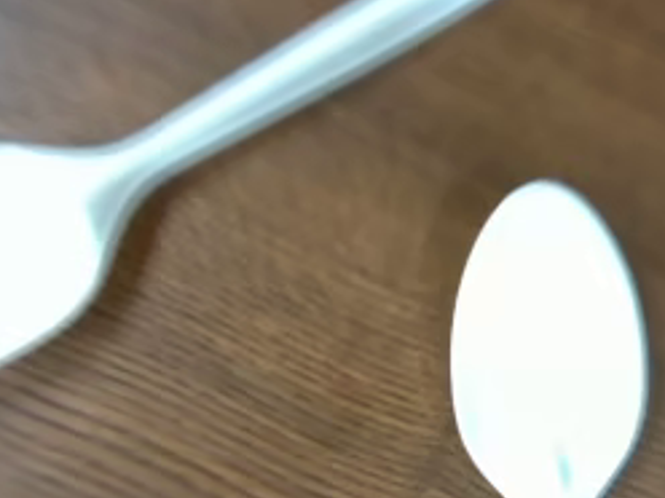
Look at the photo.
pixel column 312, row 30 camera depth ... 176 mm
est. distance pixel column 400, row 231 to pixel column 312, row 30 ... 42 mm
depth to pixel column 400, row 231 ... 173 mm
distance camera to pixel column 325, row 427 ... 171 mm
